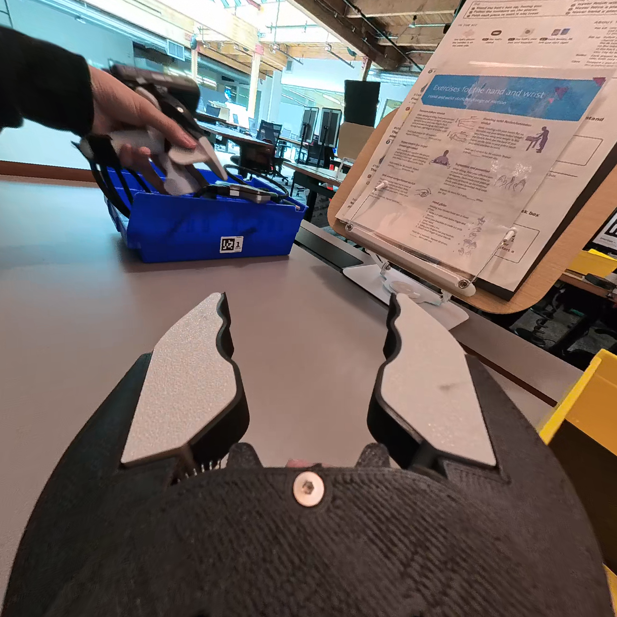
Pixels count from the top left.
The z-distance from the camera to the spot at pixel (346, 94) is 1.754 metres.
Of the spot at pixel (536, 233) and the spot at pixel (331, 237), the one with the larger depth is the spot at pixel (331, 237).
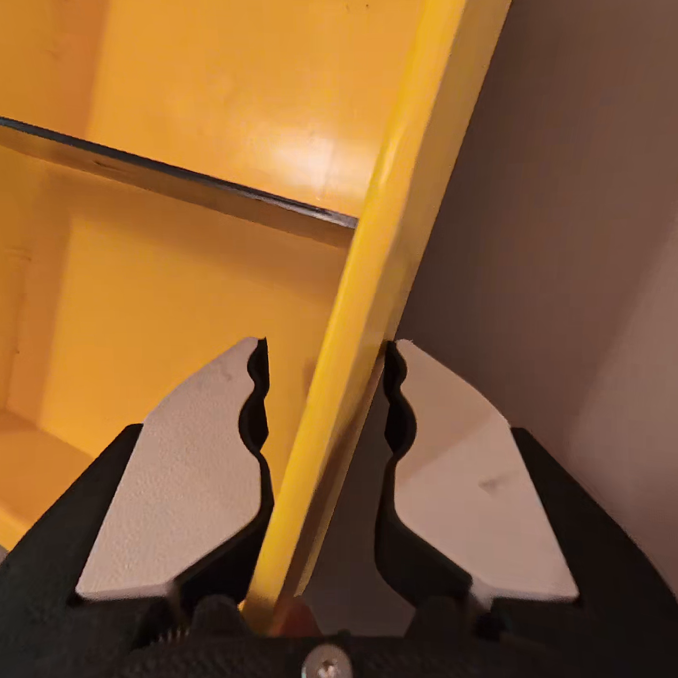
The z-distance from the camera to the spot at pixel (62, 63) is 0.197 metres.
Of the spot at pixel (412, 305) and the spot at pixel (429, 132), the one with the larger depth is the spot at pixel (412, 305).
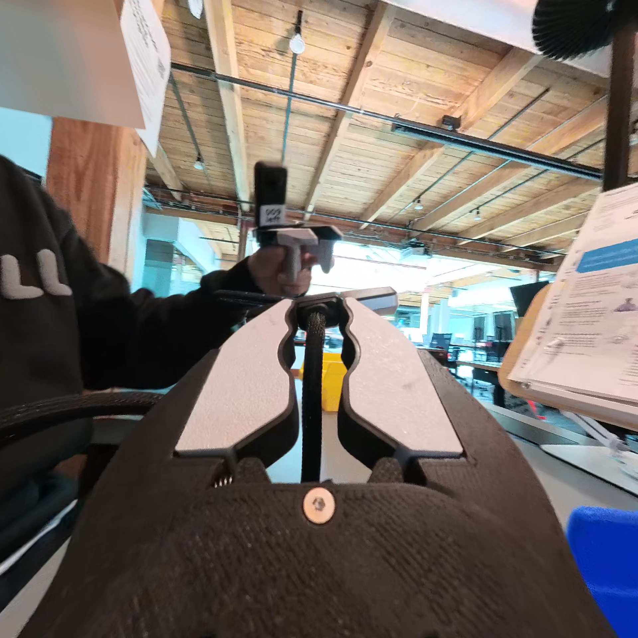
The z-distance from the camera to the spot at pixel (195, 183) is 4.931 metres.
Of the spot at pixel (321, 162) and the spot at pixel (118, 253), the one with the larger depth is the spot at pixel (321, 162).
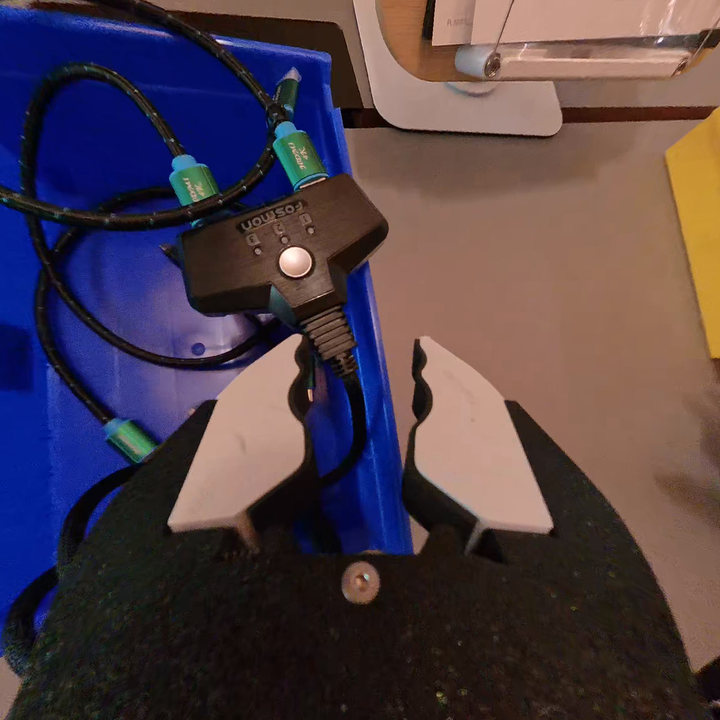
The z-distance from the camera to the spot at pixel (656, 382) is 0.338 metres.
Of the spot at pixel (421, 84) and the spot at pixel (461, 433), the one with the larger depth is the spot at pixel (421, 84).
